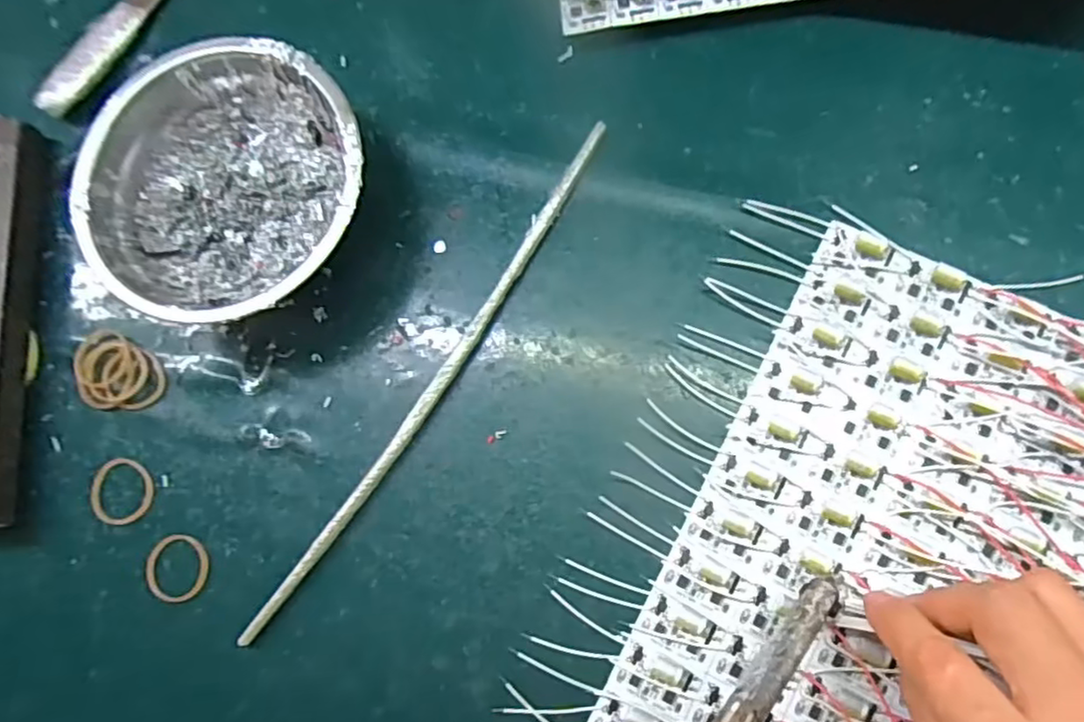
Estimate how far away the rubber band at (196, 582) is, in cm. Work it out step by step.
Opposite edges: (177, 534), (177, 605)
Physical size ≈ 3.2 cm
Size in the image = 605 - 534 = 71 px
Focal length ≈ 660 px
Depth = focal length · physical size / size in the image = 660 · 3.2 / 71 = 29.7 cm
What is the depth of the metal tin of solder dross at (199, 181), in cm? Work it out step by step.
Opposite edges: (70, 179), (362, 179)
Physical size ≈ 13.2 cm
Size in the image = 362 - 70 = 292 px
Depth = focal length · physical size / size in the image = 660 · 13.2 / 292 = 29.8 cm
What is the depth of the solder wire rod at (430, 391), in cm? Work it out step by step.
Opposite edges: (606, 130), (245, 648)
Physical size ≈ 28.2 cm
Size in the image = √((606 - 245)² + (648 - 130)²) = 631 px
Depth = focal length · physical size / size in the image = 660 · 28.2 / 631 = 29.5 cm
